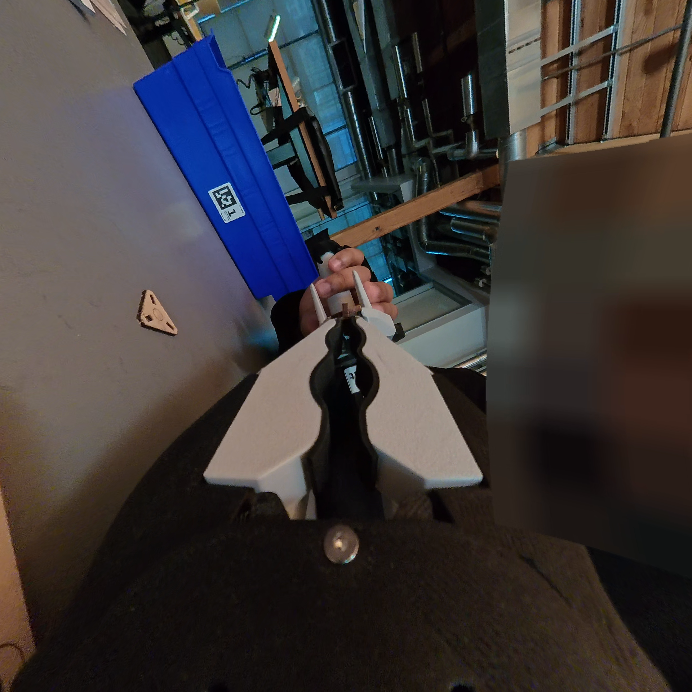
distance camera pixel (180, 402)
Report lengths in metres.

~0.160m

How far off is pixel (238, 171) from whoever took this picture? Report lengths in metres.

~0.357m

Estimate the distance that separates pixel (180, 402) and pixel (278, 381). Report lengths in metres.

~0.099m

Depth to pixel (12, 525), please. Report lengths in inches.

~2.9in

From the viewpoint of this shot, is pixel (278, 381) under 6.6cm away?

nope

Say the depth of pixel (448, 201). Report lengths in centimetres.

~287.8cm

